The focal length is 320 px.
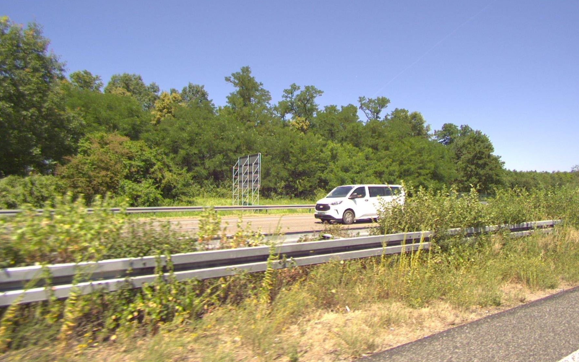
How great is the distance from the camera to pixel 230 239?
155 inches

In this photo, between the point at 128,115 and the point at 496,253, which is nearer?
the point at 496,253

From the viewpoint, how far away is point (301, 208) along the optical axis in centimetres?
2838

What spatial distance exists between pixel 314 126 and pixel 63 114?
171 feet

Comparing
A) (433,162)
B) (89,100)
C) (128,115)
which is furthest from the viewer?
(433,162)

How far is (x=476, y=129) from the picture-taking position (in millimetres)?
60818

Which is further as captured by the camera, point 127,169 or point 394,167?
point 394,167

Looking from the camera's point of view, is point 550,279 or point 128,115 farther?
point 128,115

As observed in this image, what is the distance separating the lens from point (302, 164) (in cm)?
3758

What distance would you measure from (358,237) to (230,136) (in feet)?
108

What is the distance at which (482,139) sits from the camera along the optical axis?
60.0 m

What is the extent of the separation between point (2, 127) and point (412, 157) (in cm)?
4430

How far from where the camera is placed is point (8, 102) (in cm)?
1914

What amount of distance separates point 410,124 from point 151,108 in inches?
2179

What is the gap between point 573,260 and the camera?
564cm

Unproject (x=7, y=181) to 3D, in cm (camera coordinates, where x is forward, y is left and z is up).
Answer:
(1956, 1737, -5)

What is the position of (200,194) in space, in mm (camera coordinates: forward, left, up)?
(33941, 9493, -1325)

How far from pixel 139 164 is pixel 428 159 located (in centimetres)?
3699

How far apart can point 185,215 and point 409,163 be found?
33.5 m

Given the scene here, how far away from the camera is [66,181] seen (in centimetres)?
2171

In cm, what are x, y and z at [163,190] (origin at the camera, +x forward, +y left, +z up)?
(2595, 1022, -73)

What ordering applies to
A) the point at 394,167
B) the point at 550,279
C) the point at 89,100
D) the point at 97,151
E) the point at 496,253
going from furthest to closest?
the point at 394,167, the point at 89,100, the point at 97,151, the point at 496,253, the point at 550,279

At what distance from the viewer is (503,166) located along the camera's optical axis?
2372 inches
